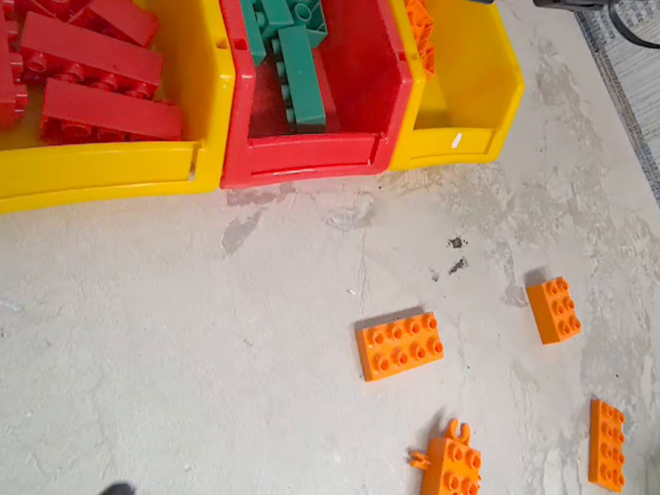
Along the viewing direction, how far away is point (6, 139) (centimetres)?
Somewhere near 29.2 centimetres.
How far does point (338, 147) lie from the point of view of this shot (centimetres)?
Its depth is about 34.4 centimetres.
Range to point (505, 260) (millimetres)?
The depth is 459 millimetres.
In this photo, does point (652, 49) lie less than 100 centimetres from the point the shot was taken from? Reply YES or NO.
YES
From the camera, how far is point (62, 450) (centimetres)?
Approximately 28.0 centimetres.
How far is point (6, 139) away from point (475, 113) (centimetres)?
It comes to 32.4 centimetres.
